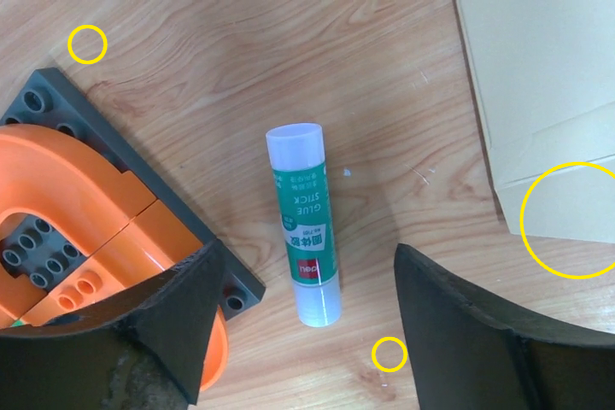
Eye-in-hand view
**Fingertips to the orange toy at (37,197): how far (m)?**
It measures 0.107m.

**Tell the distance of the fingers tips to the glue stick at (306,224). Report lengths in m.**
The fingertips are 0.018m from the glue stick at (306,224).

